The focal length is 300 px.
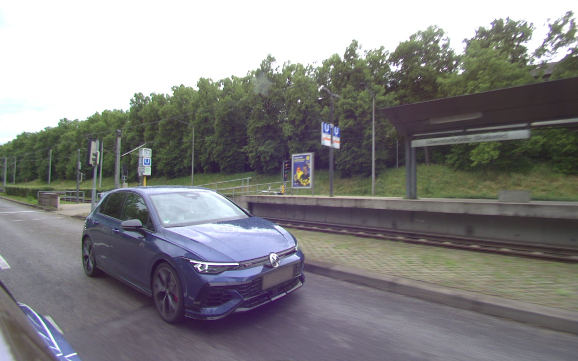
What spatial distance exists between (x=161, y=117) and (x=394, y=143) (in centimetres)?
4147

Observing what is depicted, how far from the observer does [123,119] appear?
6754 centimetres

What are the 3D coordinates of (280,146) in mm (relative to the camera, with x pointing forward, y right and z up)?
(42006, -535, 4454)

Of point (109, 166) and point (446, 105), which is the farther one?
point (109, 166)

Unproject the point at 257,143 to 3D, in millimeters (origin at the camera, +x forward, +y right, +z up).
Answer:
(42199, -3818, 4864)

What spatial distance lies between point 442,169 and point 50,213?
106ft

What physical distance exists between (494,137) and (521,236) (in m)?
4.07

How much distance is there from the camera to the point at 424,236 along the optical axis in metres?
8.95

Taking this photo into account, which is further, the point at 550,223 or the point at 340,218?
the point at 340,218

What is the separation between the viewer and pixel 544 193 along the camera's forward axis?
23202mm

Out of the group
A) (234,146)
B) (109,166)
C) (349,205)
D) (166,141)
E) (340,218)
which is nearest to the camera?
(349,205)

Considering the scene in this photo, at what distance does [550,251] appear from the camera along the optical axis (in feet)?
23.3

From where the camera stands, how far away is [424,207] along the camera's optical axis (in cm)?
966

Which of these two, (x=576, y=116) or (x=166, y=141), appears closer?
(x=576, y=116)

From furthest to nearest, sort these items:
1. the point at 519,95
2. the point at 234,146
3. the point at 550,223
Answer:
the point at 234,146
the point at 519,95
the point at 550,223

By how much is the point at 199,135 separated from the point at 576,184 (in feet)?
153

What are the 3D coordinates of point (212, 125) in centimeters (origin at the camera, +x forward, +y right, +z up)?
(4968, -1188, 869)

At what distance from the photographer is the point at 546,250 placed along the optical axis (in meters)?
7.16

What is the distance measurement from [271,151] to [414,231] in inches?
1214

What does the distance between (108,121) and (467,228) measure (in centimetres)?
8040

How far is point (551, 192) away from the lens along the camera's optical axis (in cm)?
2314

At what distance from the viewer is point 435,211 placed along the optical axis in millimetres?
9450

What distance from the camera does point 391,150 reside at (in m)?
42.4
